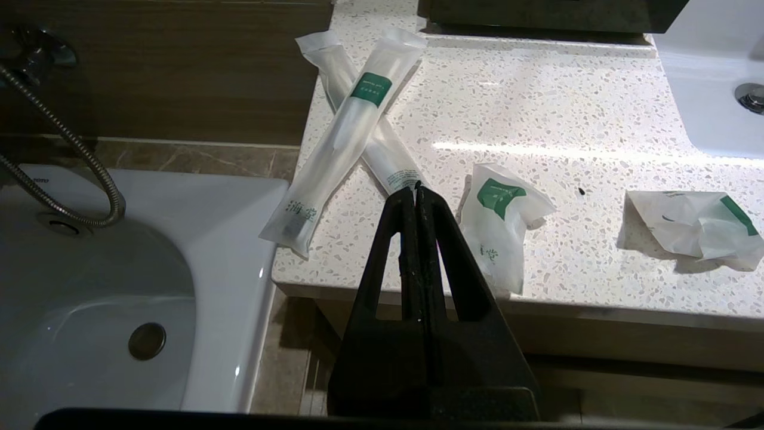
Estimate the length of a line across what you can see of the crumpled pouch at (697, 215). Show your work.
True span ≈ 4.3 cm
Opposite edges: (687, 256), (703, 191)
Span in the image = √((703 − 687)² + (256 − 191)²) = 67 px
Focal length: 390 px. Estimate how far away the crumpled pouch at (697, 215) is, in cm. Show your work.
Depth = focal length × true span / span in the image = 390 × 4.3 / 67 = 25.0 cm
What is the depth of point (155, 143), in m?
0.64
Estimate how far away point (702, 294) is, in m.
0.25
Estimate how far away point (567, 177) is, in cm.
30.1
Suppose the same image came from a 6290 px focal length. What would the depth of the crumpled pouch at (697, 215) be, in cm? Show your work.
Depth = focal length × true span / span in the image = 6290 × 4.3 / 67 = 403.7 cm
